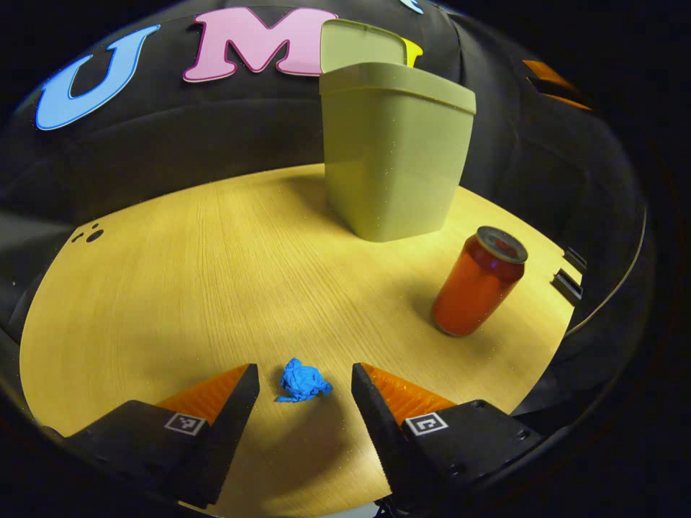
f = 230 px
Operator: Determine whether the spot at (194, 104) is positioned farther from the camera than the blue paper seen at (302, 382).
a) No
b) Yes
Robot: b
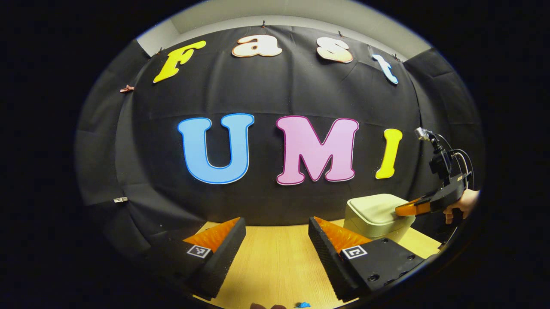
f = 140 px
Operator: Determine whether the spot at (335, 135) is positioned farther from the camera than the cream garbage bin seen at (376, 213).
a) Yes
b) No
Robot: a
